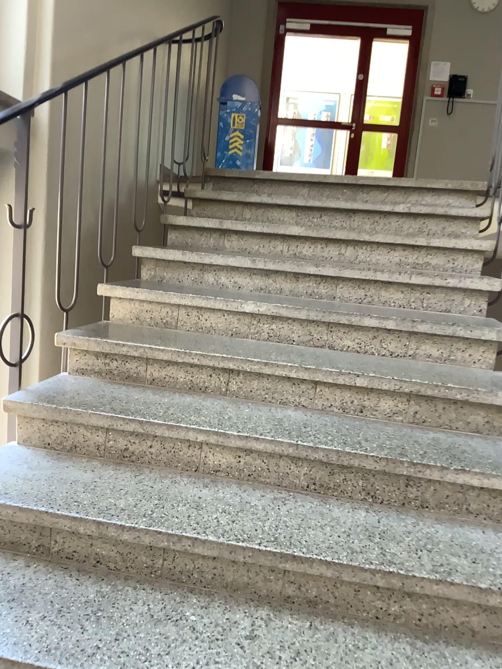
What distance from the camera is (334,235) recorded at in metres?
2.70

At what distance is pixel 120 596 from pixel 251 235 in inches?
73.6

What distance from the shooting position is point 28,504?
4.79 ft

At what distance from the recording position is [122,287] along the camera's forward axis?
2.32 metres

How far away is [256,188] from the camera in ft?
10.5

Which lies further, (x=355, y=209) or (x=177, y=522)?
(x=355, y=209)

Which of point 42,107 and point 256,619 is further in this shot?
point 42,107

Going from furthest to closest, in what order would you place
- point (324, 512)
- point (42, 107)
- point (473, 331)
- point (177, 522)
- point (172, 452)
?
point (42, 107), point (473, 331), point (172, 452), point (324, 512), point (177, 522)

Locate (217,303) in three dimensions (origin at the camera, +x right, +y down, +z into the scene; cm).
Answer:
(-13, -10, 228)

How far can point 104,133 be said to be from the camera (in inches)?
106

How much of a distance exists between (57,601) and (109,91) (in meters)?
2.36

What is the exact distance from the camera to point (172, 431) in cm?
168

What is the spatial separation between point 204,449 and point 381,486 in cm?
53

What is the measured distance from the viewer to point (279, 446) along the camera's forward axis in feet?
5.32

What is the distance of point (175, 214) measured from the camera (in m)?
2.96

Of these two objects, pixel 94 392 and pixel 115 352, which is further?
pixel 115 352

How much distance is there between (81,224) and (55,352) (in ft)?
1.82

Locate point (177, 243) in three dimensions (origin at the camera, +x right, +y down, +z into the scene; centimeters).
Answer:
(-36, -42, 281)

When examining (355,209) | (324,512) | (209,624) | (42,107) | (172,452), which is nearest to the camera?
(209,624)

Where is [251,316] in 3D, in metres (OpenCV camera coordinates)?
(0.00, -0.04, 2.24)

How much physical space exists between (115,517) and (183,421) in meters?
0.38

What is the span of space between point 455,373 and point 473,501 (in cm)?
47

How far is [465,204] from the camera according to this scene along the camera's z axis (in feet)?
9.82
